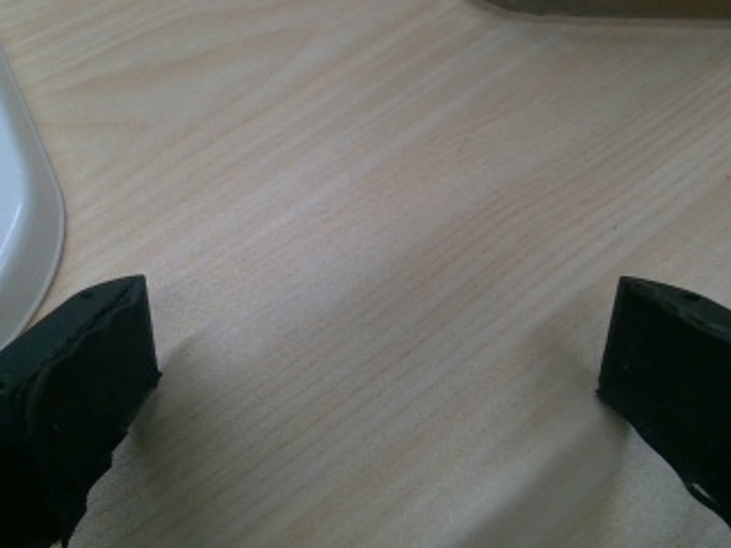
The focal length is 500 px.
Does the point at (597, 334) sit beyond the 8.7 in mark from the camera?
no
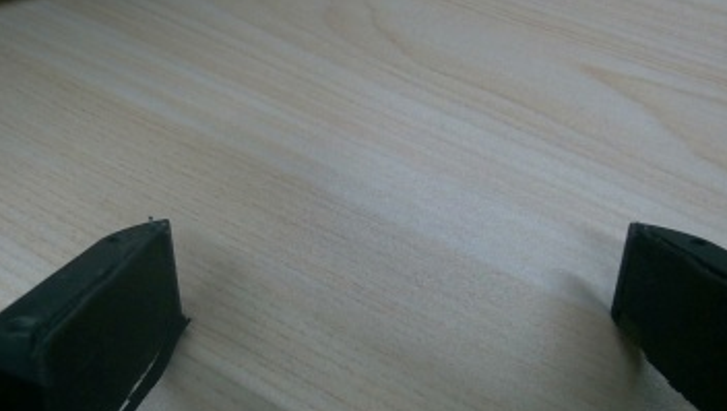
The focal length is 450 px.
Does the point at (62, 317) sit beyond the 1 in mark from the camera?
yes
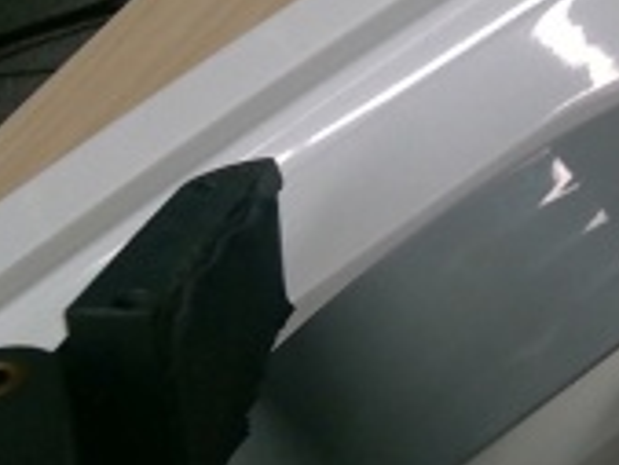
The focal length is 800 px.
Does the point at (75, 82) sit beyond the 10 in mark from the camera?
yes
